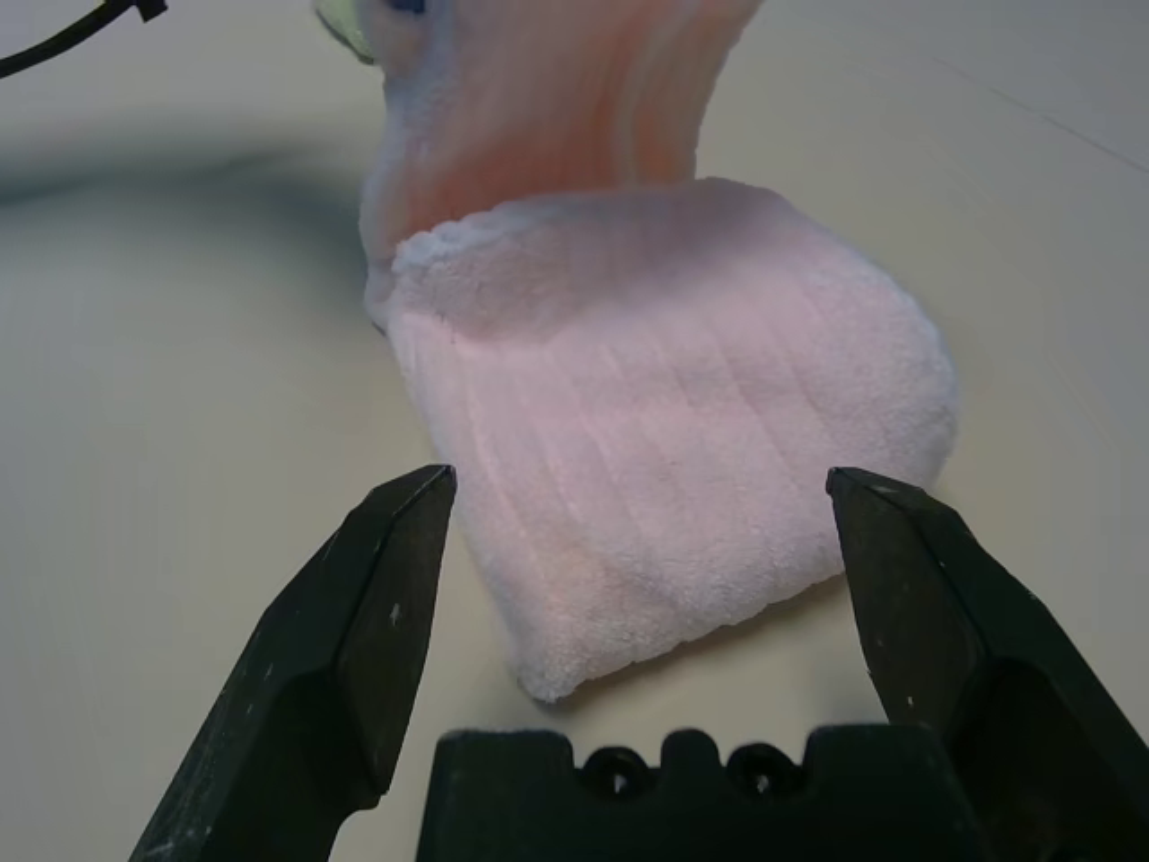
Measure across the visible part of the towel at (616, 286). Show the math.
Real size ≈ 13.1 cm
Opposite edges: (405, 372), (799, 213)
Size in pixels = √((799 − 405)² + (372 − 213)²) = 425 px
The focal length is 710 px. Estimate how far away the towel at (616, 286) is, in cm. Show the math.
Depth = focal length × real size ÷ size in pixels = 710 × 13.1 ÷ 425 = 21.9 cm
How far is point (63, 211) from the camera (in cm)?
25.9
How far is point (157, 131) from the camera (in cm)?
30.5
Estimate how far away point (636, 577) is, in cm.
17.1
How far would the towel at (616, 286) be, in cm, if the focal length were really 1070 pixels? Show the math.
Depth = focal length × real size ÷ size in pixels = 1070 × 13.1 ÷ 425 = 33.0 cm
